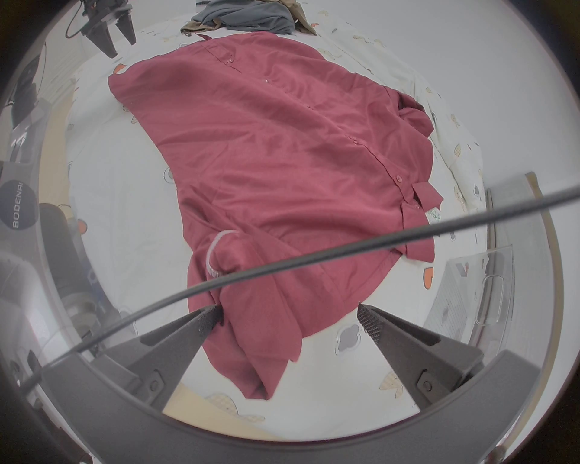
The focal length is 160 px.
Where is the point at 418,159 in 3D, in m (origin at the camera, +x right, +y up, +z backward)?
(0.234, 0.132, -0.216)

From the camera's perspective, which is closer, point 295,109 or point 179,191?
point 179,191

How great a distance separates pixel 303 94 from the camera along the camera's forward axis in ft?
0.700

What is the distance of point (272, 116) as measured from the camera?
6.95 inches

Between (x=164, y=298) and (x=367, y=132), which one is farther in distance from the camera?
(x=367, y=132)

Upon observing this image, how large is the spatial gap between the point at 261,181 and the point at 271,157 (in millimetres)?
36

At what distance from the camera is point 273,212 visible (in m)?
0.147

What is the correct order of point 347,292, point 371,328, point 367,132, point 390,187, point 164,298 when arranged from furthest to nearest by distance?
point 367,132 > point 390,187 > point 347,292 > point 164,298 > point 371,328

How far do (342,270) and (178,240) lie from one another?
0.171 metres

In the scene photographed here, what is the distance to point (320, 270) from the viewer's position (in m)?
0.155

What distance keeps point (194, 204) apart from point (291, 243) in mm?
96

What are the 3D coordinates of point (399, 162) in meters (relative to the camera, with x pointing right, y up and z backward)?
(0.188, 0.119, -0.217)

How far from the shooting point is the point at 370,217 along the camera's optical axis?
175mm

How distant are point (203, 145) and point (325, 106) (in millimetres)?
209

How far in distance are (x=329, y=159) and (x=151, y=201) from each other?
0.212 metres

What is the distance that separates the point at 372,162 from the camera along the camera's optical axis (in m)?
0.192

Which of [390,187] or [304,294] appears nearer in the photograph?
[304,294]

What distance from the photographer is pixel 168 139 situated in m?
0.138

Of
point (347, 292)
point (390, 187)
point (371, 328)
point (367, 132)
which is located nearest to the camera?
point (371, 328)

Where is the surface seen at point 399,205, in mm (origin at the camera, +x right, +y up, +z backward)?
(161, 39, -198)

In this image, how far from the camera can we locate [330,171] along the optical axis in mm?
180

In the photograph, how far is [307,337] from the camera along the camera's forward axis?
0.146 m

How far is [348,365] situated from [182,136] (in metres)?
0.340
